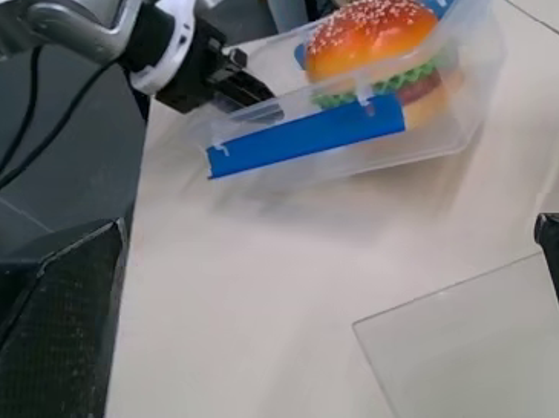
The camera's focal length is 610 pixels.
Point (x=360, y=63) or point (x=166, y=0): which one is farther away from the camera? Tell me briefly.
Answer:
Ranking point (x=360, y=63) and point (x=166, y=0) by depth, the farther comes out as point (x=166, y=0).
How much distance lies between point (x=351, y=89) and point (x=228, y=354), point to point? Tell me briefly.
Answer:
Measured in 3D, the distance from point (x=351, y=89) to point (x=228, y=354) is 15.3cm.
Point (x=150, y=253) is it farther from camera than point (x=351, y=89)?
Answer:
yes
